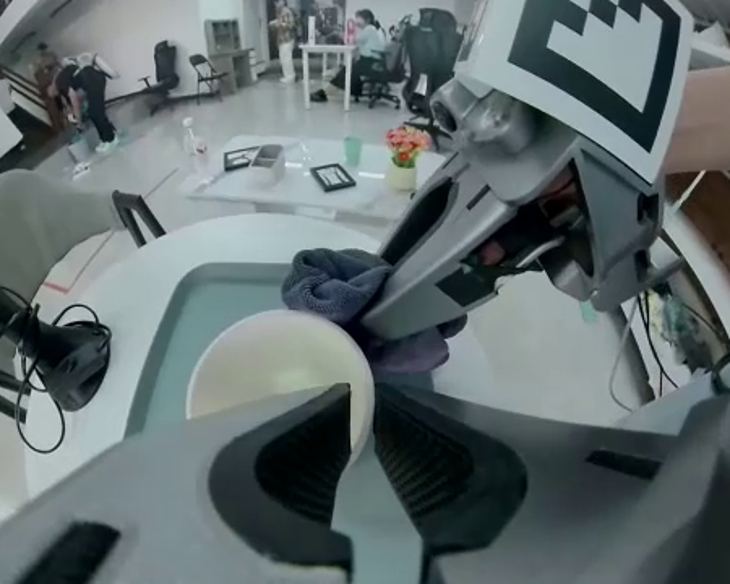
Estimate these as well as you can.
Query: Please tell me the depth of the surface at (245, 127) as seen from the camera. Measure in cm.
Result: 206.4 centimetres.
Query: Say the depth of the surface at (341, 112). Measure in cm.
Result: 239.3 centimetres.
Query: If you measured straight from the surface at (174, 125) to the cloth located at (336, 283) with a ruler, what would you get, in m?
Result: 3.659 metres.
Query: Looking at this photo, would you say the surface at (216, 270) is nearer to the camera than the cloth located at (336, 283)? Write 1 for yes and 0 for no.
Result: 0
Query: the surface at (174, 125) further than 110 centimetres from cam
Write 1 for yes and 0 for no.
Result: 1
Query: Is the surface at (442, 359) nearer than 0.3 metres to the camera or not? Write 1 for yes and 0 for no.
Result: 1
